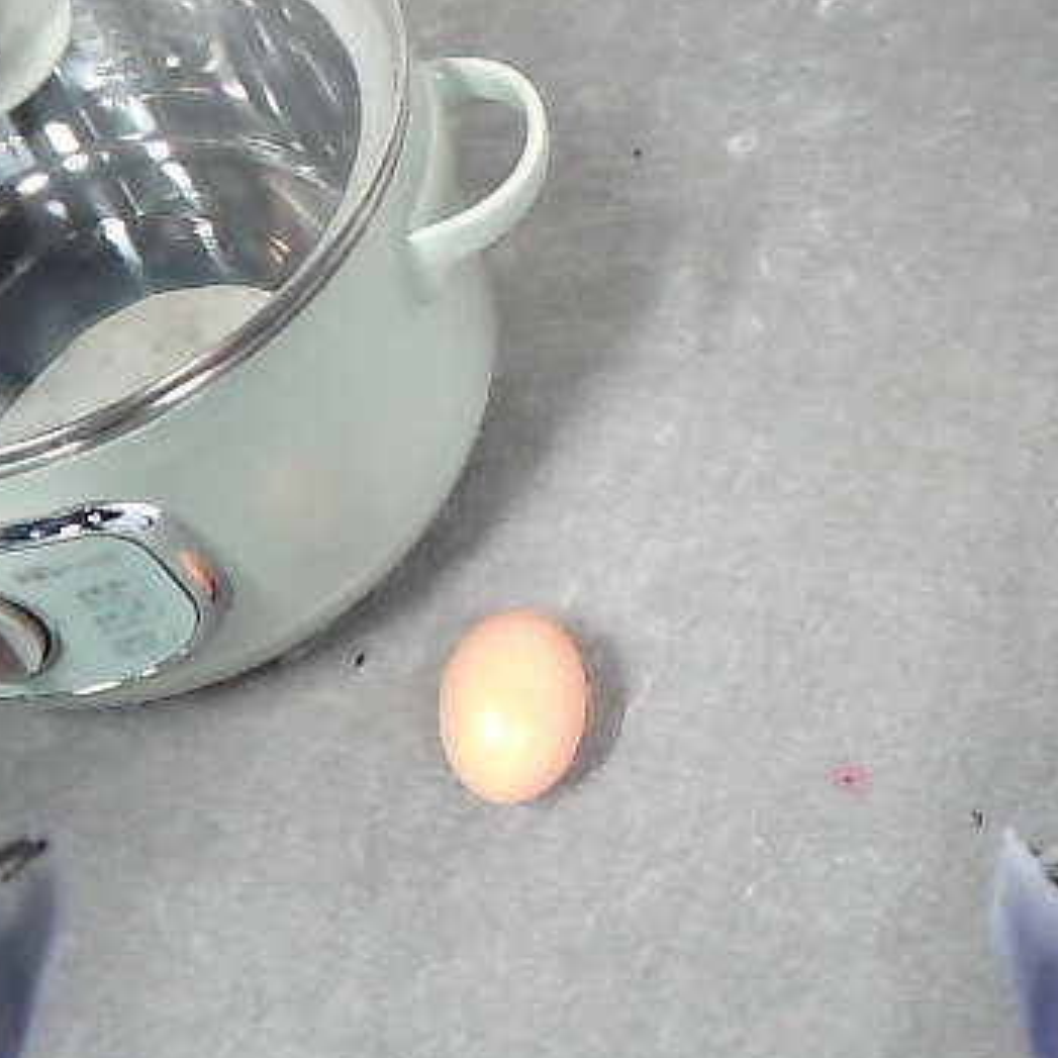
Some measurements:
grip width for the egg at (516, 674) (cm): 4.2
